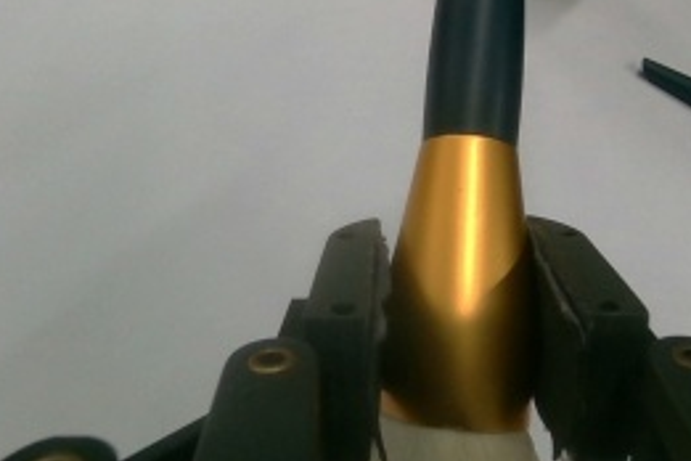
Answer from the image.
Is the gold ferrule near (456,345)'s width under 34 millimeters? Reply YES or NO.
YES
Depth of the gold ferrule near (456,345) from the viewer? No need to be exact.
79 millimeters or so.
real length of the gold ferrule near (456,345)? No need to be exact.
41 millimeters or so.
